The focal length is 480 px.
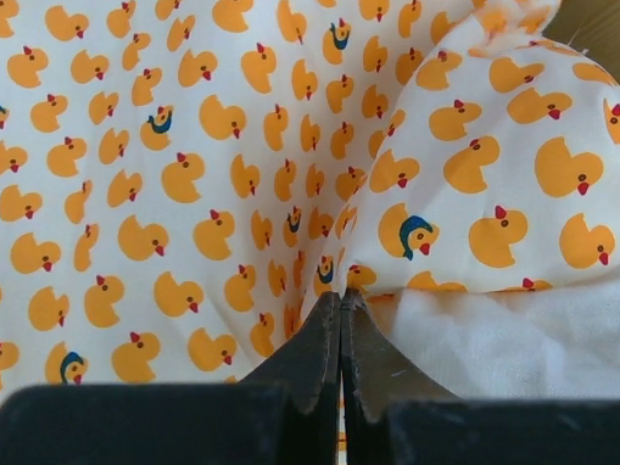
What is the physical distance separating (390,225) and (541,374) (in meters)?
0.05

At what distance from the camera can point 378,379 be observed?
0.08m

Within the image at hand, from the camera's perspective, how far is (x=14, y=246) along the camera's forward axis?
0.18 metres

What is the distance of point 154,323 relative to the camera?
0.17 metres

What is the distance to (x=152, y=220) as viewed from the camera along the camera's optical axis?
177 millimetres

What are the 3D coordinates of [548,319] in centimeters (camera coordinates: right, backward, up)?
(6.0, -11.6, -2.2)

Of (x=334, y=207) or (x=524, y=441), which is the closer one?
(x=524, y=441)

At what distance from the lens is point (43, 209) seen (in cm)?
18.4

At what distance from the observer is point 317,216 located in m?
0.20

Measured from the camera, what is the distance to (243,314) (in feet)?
0.59

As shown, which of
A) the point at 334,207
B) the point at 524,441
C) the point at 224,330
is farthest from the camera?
the point at 334,207

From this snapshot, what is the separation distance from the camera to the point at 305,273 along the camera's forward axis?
0.642 feet

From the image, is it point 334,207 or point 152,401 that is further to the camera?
point 334,207

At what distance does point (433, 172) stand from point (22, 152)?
156 mm

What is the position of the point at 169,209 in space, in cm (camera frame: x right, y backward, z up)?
(-5.1, -17.7, 0.8)

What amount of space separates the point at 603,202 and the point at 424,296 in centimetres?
5.2

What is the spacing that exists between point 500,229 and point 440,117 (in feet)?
0.12

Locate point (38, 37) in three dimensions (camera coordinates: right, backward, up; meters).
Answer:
(-0.109, -0.199, 0.079)

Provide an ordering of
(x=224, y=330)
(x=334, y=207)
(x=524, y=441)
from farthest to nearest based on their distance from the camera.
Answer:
(x=334, y=207)
(x=224, y=330)
(x=524, y=441)

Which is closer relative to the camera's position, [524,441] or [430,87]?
[524,441]

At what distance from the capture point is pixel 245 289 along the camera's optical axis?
180 millimetres

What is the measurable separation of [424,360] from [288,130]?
0.11 m

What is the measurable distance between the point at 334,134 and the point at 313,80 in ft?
0.08
